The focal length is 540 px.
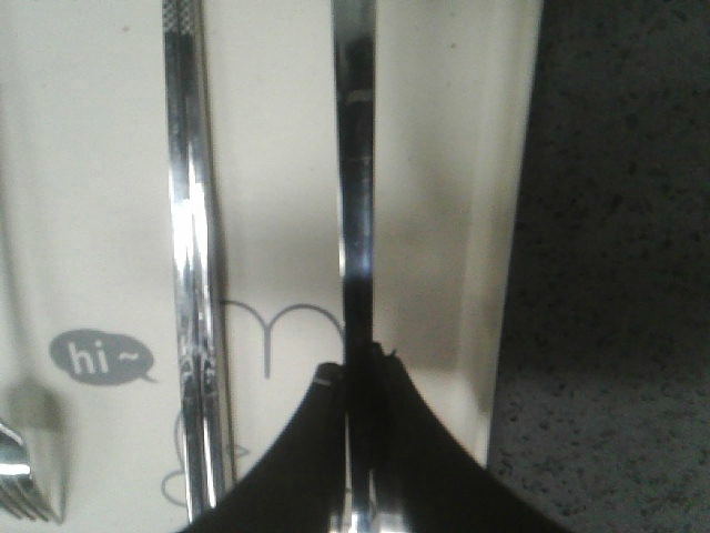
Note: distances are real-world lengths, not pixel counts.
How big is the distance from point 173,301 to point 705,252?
14.1cm

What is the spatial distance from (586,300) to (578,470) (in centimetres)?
5.2

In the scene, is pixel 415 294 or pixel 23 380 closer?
pixel 415 294

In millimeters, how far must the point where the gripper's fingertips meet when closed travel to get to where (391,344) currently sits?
38

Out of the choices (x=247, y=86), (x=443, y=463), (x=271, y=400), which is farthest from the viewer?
(x=271, y=400)

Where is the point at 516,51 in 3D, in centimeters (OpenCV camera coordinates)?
(3.8, -4.7, 12.7)

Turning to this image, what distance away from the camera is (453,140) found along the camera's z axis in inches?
5.33

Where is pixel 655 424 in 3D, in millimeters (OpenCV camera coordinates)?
(84, 47, 153)

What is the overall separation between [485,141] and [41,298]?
0.433 feet

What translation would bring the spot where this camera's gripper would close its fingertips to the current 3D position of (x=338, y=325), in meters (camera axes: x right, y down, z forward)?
(-0.007, -0.012, 0.036)

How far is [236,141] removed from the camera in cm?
14.2

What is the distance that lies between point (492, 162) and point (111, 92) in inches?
3.87

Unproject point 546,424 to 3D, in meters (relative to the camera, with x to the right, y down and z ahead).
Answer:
(0.055, 0.048, 0.156)

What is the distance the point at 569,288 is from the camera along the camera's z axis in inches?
5.69

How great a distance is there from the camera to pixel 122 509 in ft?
0.59

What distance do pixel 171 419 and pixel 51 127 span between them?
0.09 m

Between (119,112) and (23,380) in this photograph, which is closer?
(119,112)

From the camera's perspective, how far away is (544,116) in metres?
0.13

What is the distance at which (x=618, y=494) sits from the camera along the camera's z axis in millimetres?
160

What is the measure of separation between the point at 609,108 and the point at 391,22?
56mm

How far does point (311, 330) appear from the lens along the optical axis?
0.15 meters

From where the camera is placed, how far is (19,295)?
161mm

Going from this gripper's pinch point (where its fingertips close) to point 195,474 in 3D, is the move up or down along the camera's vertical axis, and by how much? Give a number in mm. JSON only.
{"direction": "down", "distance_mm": 36}

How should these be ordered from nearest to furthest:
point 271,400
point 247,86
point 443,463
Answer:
1. point 443,463
2. point 247,86
3. point 271,400

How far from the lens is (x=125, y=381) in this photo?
165 millimetres

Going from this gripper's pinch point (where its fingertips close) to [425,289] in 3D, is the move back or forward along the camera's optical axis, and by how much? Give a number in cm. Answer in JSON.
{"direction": "forward", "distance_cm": 3.1}
